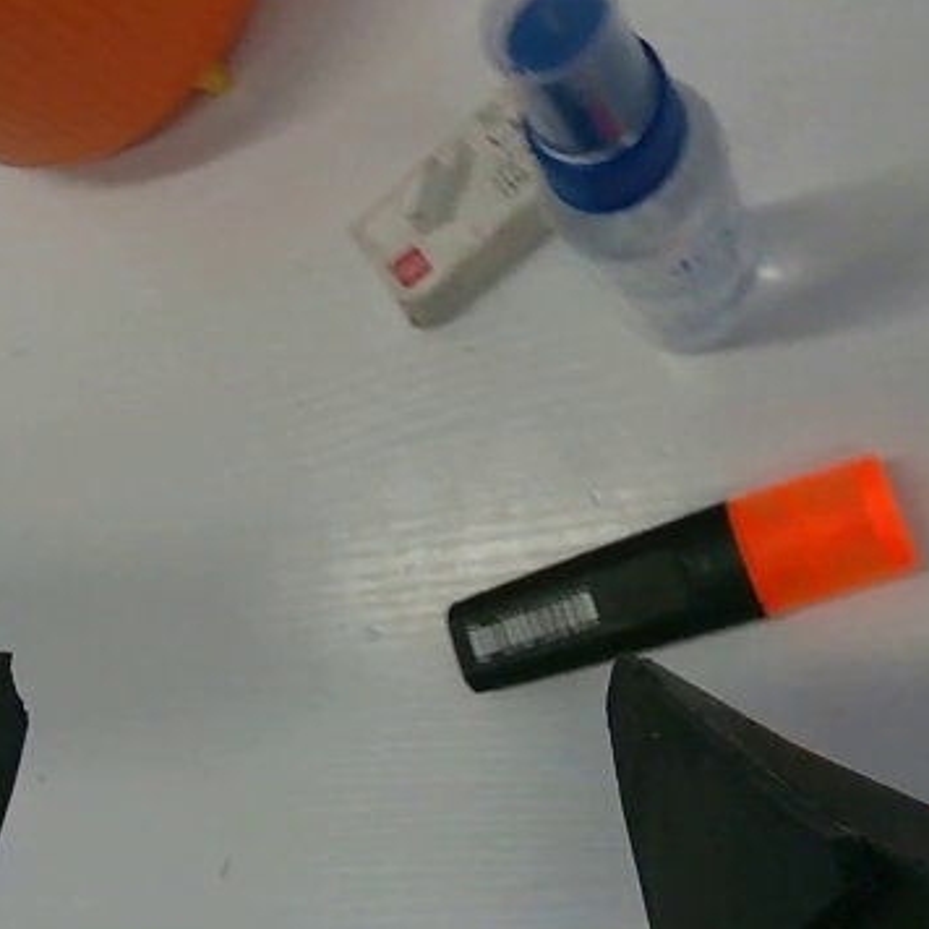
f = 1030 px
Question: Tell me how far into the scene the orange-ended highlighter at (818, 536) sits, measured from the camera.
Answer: 0.21 meters

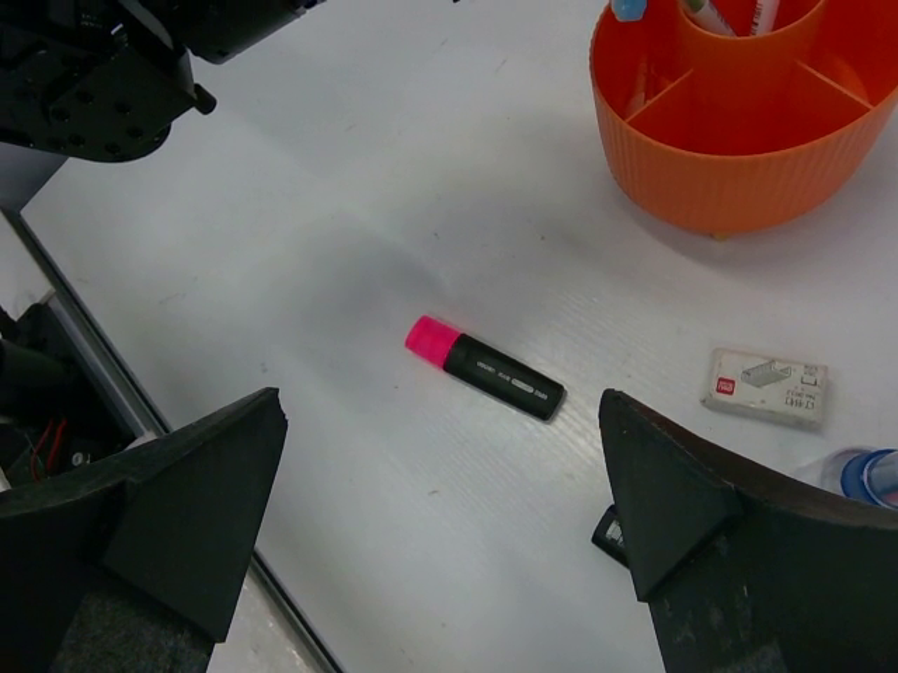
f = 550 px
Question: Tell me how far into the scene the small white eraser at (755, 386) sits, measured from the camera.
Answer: 0.28 meters

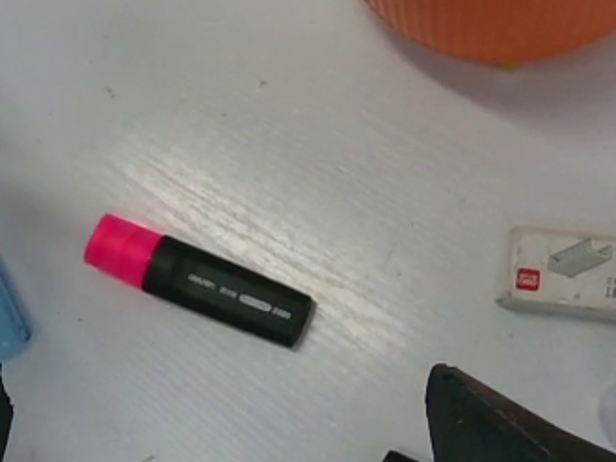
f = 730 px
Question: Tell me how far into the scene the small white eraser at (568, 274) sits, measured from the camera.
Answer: 0.28 meters

